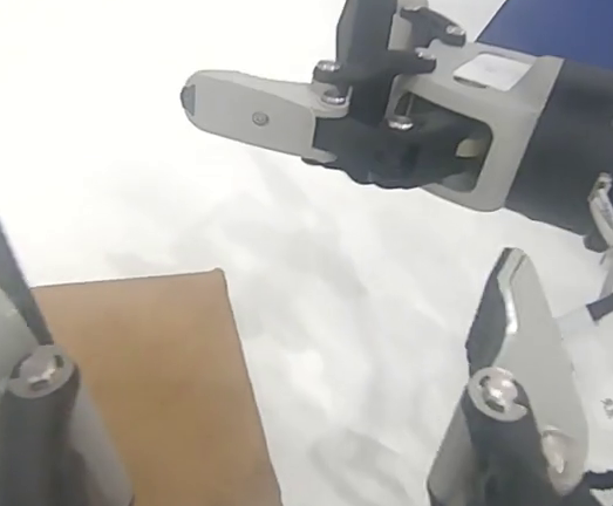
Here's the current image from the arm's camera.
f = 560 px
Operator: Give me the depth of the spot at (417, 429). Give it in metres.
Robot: Close to 0.296 metres.
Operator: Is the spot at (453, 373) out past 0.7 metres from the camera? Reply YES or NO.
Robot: NO.
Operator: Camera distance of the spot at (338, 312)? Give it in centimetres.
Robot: I'd say 31.6 centimetres.
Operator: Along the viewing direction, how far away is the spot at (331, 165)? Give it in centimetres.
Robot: Maybe 19.7 centimetres.
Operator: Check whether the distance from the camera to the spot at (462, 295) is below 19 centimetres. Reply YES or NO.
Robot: NO.
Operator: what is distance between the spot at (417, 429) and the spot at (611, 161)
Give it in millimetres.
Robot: About 173 millimetres, straight-line.
